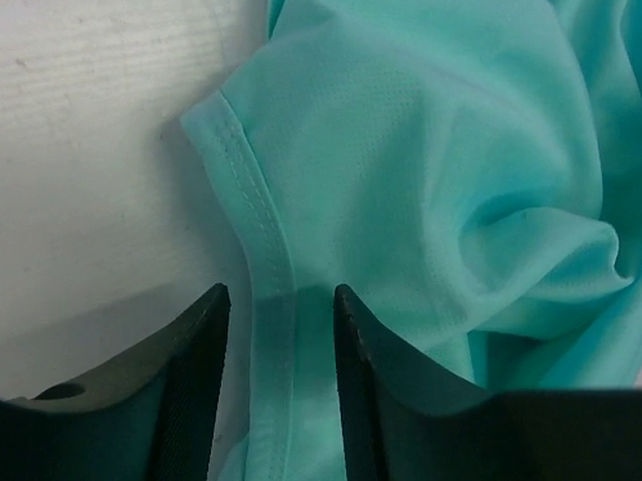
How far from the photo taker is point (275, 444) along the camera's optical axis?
6.58 inches

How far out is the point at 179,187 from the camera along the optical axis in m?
0.166

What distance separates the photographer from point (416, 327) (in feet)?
0.507

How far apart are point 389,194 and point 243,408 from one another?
0.100m

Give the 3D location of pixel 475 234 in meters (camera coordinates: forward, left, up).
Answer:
(0.170, -0.052, 0.002)

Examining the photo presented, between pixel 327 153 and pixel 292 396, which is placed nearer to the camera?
pixel 327 153

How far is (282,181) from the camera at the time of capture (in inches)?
5.61

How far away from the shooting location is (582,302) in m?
0.173

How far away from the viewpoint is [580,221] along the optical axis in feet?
0.529

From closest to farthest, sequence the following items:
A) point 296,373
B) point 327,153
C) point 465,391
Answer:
1. point 465,391
2. point 327,153
3. point 296,373

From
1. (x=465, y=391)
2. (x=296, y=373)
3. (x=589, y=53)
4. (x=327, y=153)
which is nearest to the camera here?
(x=465, y=391)

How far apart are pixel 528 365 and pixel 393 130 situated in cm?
11.0

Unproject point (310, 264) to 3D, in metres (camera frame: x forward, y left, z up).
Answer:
(0.150, 0.003, -0.007)

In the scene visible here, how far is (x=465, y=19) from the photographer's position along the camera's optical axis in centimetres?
15.6

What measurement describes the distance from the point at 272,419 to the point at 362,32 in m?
0.123

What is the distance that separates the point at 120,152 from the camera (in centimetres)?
15.5

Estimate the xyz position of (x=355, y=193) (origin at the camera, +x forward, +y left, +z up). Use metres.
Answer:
(0.144, -0.010, 0.013)

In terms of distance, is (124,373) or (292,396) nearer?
(124,373)

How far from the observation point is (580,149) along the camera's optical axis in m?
0.179

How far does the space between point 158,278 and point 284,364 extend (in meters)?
0.051

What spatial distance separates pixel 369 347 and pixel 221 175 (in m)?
0.073

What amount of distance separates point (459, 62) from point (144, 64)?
9.9 centimetres

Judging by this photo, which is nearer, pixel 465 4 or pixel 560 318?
pixel 465 4
